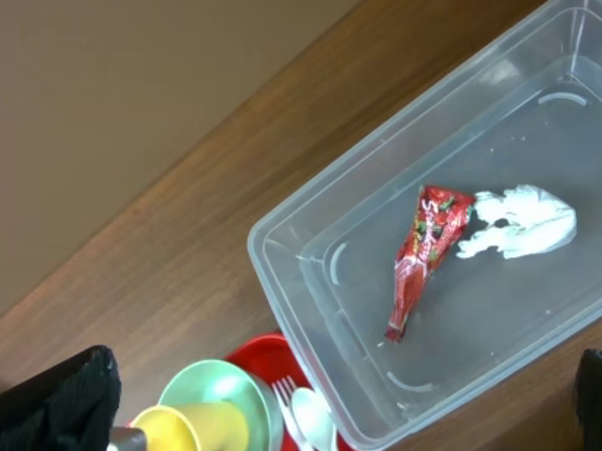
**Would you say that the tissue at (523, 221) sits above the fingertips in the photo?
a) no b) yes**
b)

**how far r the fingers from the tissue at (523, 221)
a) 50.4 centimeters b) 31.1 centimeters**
b)

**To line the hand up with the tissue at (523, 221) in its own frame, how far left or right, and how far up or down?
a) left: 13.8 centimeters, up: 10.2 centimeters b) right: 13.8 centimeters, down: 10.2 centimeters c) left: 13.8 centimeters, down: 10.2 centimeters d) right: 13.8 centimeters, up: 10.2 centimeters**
b)

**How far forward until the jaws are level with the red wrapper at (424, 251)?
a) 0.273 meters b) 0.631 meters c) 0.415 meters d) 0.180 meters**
a)

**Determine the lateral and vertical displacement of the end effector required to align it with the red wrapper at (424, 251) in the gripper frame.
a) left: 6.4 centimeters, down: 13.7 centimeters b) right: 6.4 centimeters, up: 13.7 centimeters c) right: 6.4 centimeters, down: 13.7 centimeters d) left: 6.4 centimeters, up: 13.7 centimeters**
c)

